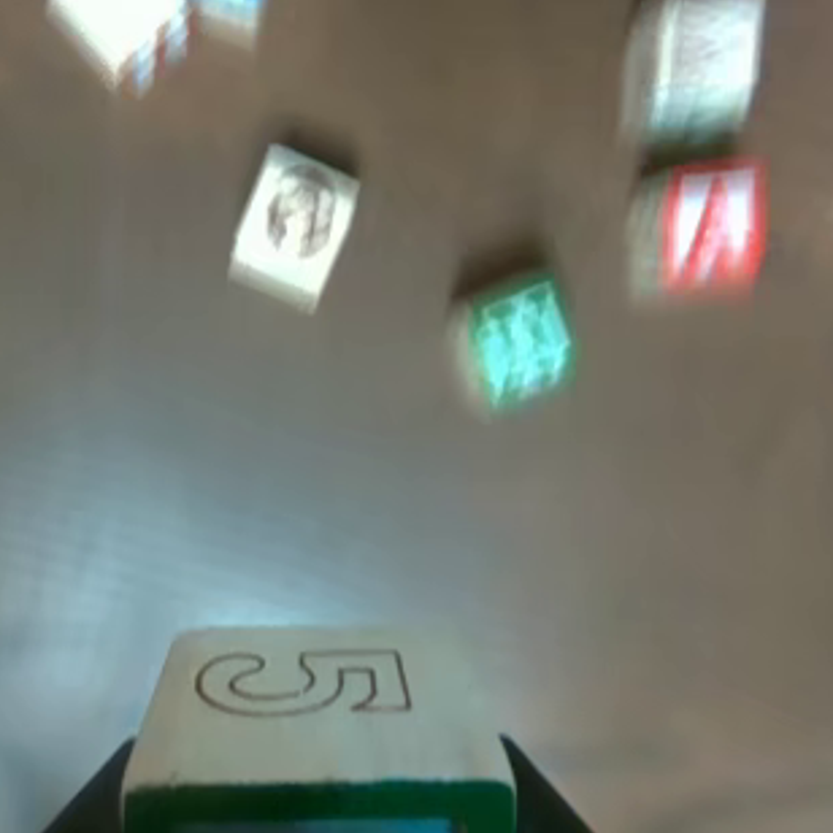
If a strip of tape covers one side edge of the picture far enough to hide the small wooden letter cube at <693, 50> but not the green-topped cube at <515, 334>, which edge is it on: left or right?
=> Right.
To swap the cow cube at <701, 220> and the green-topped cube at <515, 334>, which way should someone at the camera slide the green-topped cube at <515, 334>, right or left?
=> Right.
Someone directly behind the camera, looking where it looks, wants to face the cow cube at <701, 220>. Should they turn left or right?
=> Right.
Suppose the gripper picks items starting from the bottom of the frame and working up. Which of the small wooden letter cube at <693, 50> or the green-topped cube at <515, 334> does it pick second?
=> The small wooden letter cube.
